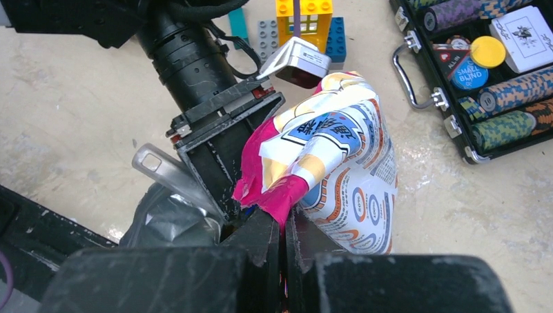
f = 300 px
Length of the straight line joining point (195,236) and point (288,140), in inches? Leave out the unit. 6.3
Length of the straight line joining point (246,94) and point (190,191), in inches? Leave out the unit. 3.8
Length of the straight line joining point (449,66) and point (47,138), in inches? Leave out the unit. 24.6
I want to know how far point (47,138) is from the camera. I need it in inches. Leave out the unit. 18.8
